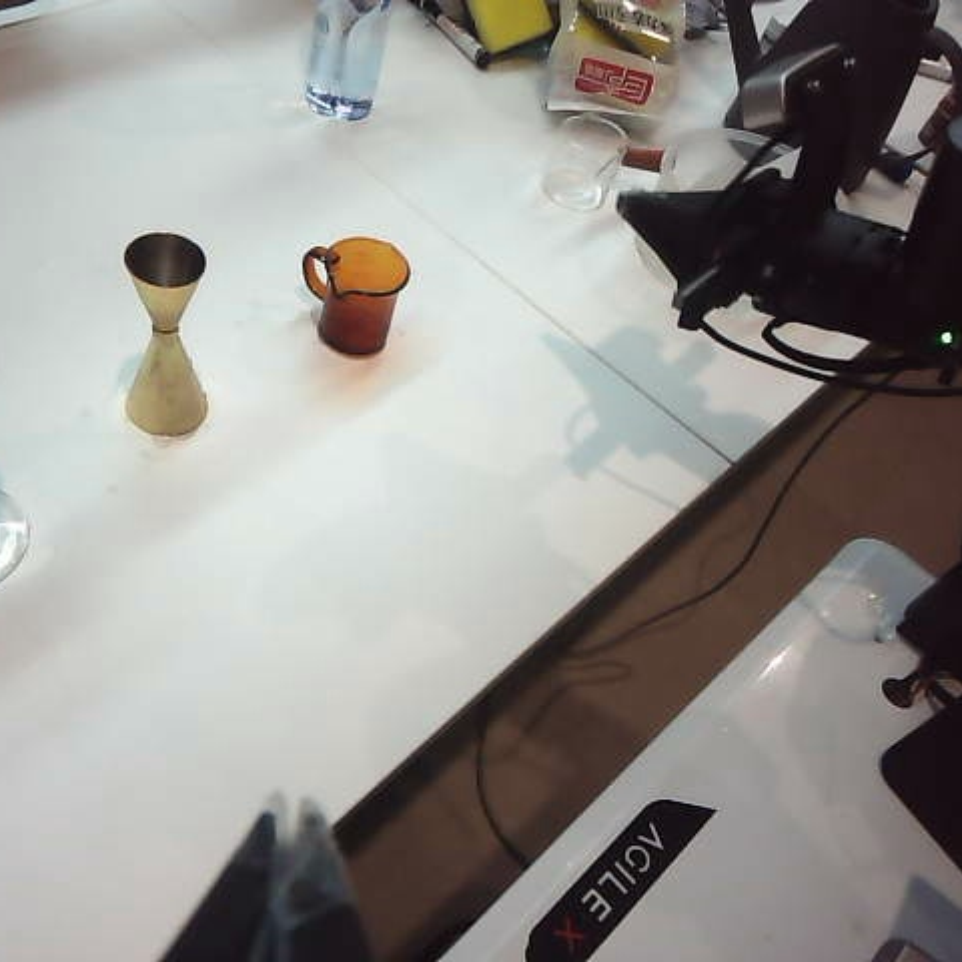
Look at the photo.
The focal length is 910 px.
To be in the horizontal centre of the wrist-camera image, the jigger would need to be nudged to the right.
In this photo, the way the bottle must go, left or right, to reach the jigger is left.
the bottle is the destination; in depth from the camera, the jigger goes farther
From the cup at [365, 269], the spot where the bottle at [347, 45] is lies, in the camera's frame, 1 inch left, 9 inches up and 5 inches forward.
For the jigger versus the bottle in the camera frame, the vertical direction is down.
